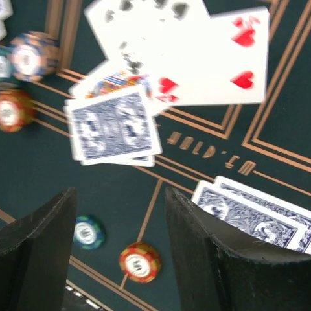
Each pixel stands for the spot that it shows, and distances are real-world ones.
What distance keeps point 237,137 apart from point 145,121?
0.254 ft

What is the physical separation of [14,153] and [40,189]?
0.177 feet

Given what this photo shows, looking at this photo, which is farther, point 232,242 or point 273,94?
point 273,94

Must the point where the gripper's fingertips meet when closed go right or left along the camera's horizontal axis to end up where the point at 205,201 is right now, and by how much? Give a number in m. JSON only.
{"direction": "right", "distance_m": 0.063}

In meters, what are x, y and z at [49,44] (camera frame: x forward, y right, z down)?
(0.253, -0.099, -0.104)

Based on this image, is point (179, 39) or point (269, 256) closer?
point (269, 256)

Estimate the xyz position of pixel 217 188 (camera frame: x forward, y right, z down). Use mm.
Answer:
(246, 51, 28)

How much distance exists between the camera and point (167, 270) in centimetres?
28.7

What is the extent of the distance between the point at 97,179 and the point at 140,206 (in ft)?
0.174

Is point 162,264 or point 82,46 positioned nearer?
point 82,46

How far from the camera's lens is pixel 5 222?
14.30 inches

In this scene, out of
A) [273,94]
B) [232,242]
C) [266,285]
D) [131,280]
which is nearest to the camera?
[266,285]

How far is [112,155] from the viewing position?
0.898 ft

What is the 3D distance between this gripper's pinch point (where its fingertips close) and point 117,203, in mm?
144

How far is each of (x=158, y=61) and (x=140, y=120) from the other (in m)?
0.052

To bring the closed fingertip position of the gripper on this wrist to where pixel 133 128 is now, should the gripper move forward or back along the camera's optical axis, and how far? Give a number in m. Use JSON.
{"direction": "forward", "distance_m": 0.112}

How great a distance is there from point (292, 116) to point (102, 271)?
0.828 feet

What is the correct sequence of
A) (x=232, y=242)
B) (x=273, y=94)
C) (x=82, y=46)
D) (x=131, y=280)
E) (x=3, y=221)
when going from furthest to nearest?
(x=3, y=221) > (x=131, y=280) > (x=82, y=46) > (x=273, y=94) > (x=232, y=242)

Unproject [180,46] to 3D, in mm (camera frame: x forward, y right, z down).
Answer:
(226, 19, -86)

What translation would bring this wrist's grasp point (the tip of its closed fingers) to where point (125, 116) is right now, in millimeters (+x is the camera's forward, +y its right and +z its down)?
(112, -8, -64)

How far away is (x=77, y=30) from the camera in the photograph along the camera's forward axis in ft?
0.826

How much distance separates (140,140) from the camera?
0.259 meters

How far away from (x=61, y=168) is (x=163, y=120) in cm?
13.1

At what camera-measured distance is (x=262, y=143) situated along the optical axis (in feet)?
0.738

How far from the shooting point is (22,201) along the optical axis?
0.339m

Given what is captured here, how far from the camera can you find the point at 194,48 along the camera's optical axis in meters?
0.223

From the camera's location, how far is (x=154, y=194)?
27.0cm
